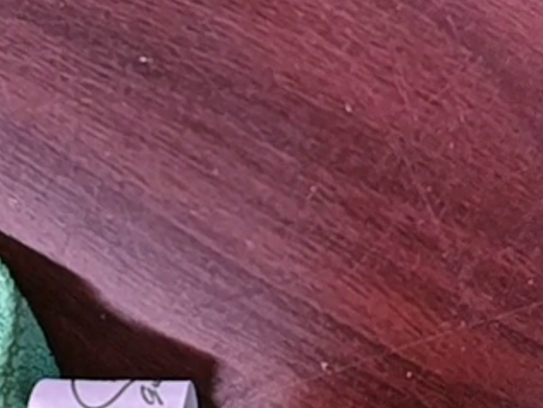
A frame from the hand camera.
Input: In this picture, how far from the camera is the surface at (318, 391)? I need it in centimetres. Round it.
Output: 9cm.
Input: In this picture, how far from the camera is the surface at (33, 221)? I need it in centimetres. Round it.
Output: 10cm.
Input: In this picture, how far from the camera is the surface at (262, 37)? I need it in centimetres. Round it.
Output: 9cm.
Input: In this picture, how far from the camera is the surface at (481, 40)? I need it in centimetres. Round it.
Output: 8cm.
